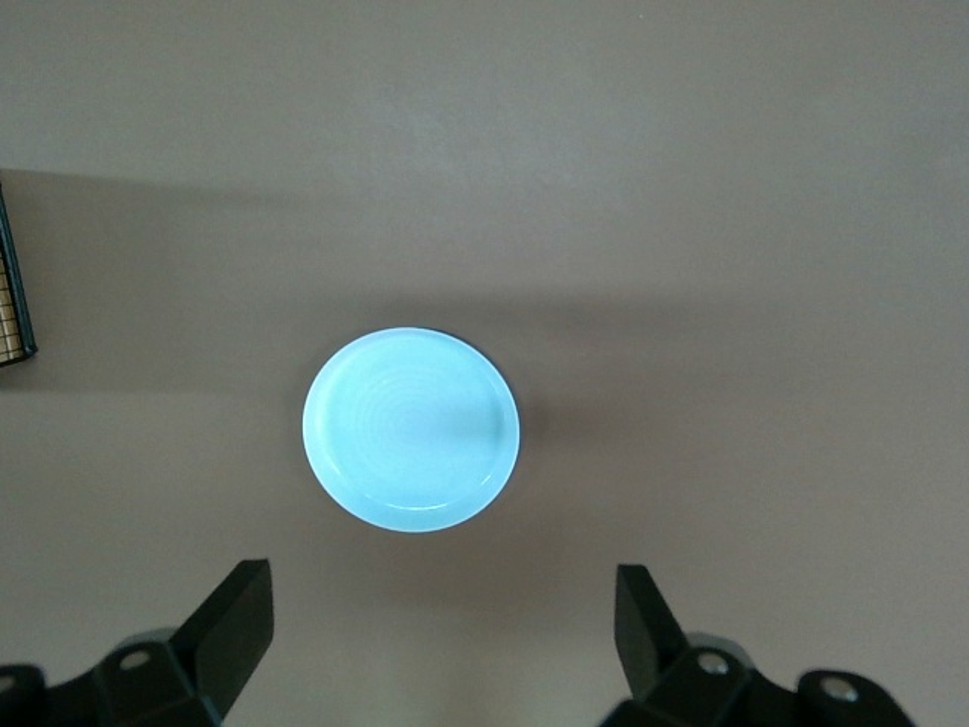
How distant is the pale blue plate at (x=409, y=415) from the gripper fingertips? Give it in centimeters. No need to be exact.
35 cm
